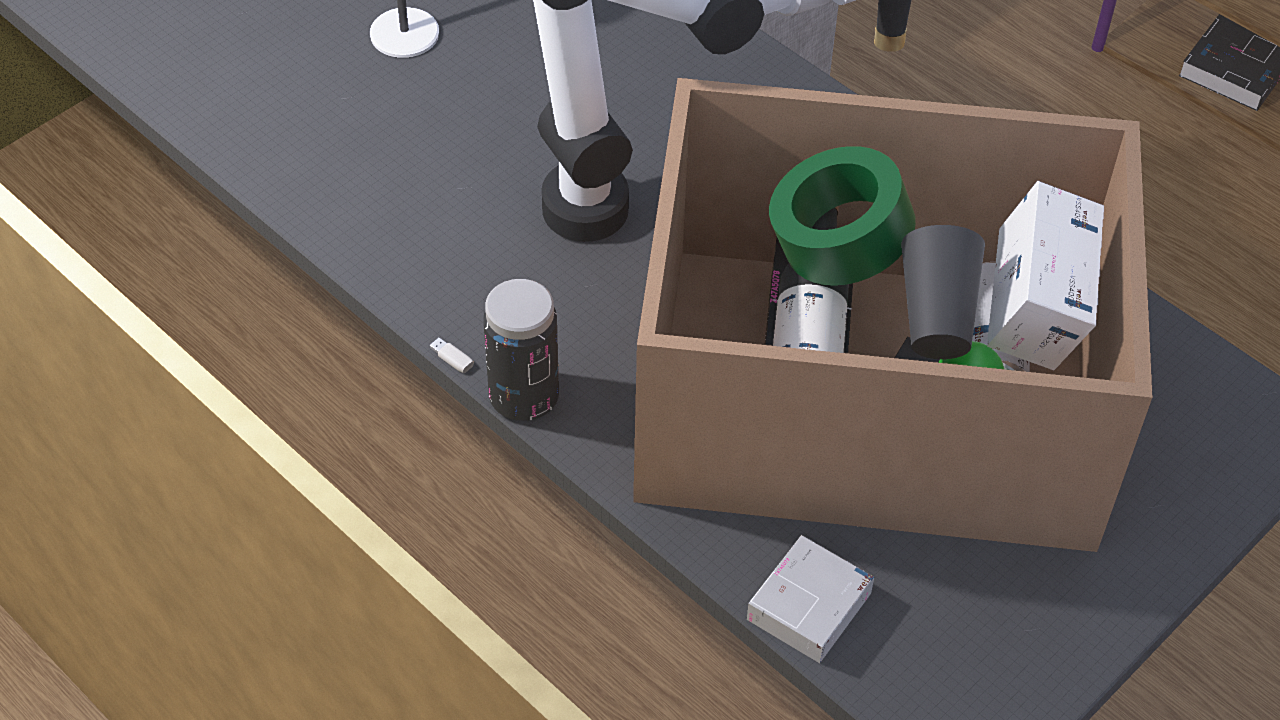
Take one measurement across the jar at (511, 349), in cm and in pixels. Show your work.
Real size ~ 6.1 cm
Edge pixels: (486, 351), (557, 348)
Apparent size = sqrt((557 - 486)**2 + (351 - 348)**2) = 71 px
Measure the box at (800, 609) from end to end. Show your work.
Real size ~ 8.7 cm
Edge pixels: (780, 638), (839, 557)
Apparent size = sqrt((839 - 780)**2 + (638 - 557)**2) = 100 px
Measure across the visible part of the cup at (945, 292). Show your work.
Real size ~ 5.8 cm
Edge pixels: (906, 292), (978, 292)
Apparent size = 978 - 906 = 72 px
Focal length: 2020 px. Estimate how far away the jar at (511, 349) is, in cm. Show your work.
Distance = focal length * real size / apparent size = 2020 * 6.1 / 71 = 173.5 cm
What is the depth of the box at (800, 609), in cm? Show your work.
Distance = focal length * real size / apparent size = 2020 * 8.7 / 100 = 175.7 cm
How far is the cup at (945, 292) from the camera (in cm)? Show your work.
Distance = focal length * real size / apparent size = 2020 * 5.8 / 72 = 162.7 cm
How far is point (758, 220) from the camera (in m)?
1.880
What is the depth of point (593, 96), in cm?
181.0
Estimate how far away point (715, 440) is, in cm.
167.1
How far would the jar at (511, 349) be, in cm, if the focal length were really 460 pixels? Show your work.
Distance = focal length * real size / apparent size = 460 * 6.1 / 71 = 39.5 cm
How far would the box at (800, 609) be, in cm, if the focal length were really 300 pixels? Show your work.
Distance = focal length * real size / apparent size = 300 * 8.7 / 100 = 26.1 cm
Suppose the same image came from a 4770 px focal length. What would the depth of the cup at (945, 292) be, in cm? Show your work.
Distance = focal length * real size / apparent size = 4770 * 5.8 / 72 = 384.2 cm
